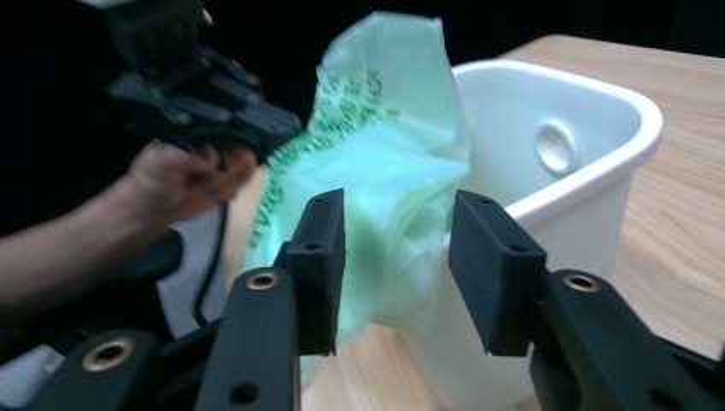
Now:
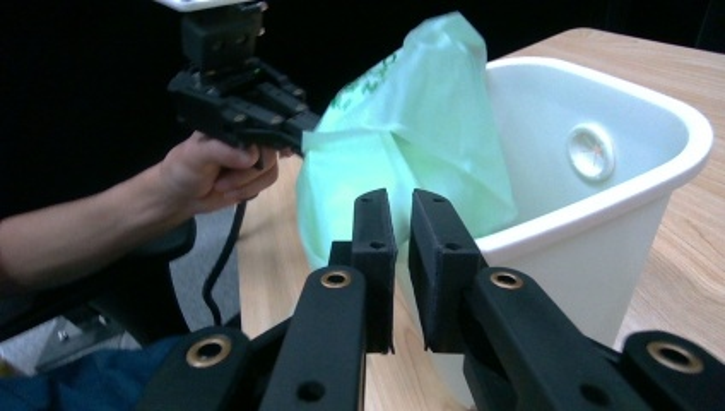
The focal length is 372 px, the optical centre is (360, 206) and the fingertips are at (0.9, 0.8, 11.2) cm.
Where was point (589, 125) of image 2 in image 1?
[552, 121]
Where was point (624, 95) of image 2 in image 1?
[581, 87]
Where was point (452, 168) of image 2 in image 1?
[420, 168]
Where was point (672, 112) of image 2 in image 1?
[625, 100]
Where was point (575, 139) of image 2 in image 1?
[540, 135]
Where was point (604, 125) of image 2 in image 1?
[565, 119]
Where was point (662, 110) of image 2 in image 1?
[615, 99]
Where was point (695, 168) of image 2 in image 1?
[648, 149]
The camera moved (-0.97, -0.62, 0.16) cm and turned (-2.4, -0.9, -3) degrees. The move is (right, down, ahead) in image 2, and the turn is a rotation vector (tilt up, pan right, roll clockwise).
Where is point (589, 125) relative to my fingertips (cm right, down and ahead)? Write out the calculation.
Same point in image 1: (552, 121)
Lens distortion: small
Without the rotation = (552, 121) rotated by (2.4, 0.9, 3) degrees = (566, 114)
Disparity in x = 566 - 589 = -23 px
Pixels from centre = 566 - 360 = 206 px
Depth = (focal length * move right - pixels from centre * move ahead) / disparity = (372 * (-0.97) - 206 * 0.16) / (-23) = (-360.84 - 32.96) / (-23) = -393.8 / (-23) = 17.1 cm
Right of the camera = (x - centre x) * depth / focal length = (589 - 360) * 17.1 / 372 = 10.5 cm
Down from the camera = (y - centre y) * depth / focal length = (125 - 206) * 17.1 / 372 = -3.7 cm
Offset = (right, down, depth) - fingertips = (10.5, -3.7, 17.1) - (0.9, 0.8, 11.2) = (9.6, -4.5, 5.9) cm
Between the fingers? no
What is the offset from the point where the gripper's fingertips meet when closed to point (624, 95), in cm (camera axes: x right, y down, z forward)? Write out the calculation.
Same point in image 1: (581, 87)
Lens distortion: small
Without the rotation = (581, 87) rotated by (2.4, 0.9, 3) degrees = (599, 81)
Disparity in x = 599 - 624 = -25 px
Pixels from centre = 599 - 360 = 239 px
Depth = (focal length * move right - pixels from centre * move ahead) / disparity = (372 * (-0.97) - 239 * 0.16) / (-25) = (-360.84 - 38.24) / (-25) = -399.08 / (-25) = 16.0 cm
Right of the camera = (x - centre x) * depth / focal length = (624 - 360) * 16.0 / 372 = 11.4 cm
Down from the camera = (y - centre y) * depth / focal length = (95 - 206) * 16.0 / 372 = -4.8 cm
Offset = (right, down, depth) - fingertips = (11.4, -4.8, 16.0) - (0.9, 0.8, 11.2) = (10.5, -5.6, 4.8) cm
Between the fingers? no
